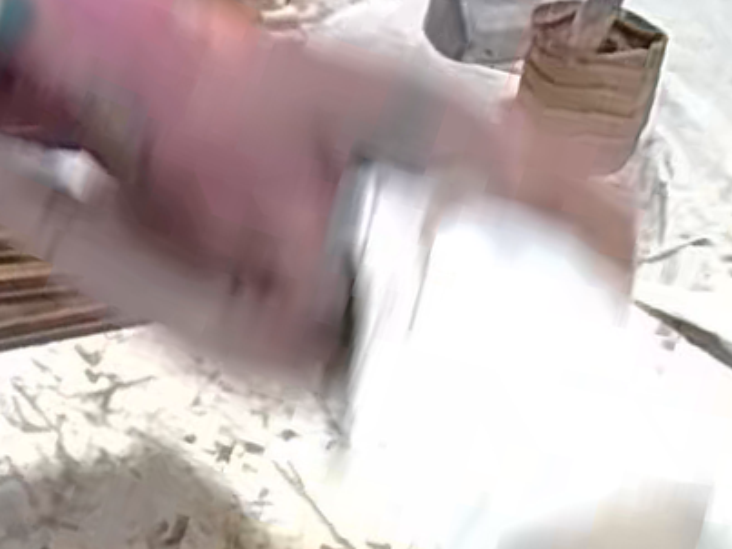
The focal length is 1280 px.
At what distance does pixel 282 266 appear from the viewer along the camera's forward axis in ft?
0.824

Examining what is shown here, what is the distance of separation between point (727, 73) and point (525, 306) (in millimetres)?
563

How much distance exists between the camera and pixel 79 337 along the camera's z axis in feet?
1.757

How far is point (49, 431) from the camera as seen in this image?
1.642ft

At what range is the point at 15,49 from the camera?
262 millimetres

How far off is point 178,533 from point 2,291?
5.13 inches

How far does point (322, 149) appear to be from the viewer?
0.253 metres

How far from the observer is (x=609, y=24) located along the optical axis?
2.207 ft

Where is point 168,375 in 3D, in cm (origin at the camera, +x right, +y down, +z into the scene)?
(-8.2, 4.1, 52.9)

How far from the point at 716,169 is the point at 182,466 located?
0.342 meters

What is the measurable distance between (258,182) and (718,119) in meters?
0.528

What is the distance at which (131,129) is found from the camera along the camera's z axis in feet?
0.840

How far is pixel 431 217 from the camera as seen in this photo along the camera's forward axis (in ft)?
0.806

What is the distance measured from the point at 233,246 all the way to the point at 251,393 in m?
0.275

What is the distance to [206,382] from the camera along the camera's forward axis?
52.8cm

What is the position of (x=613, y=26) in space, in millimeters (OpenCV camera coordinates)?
(130, -131, 670)

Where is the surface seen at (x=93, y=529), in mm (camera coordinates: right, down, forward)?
(-99, 92, 465)
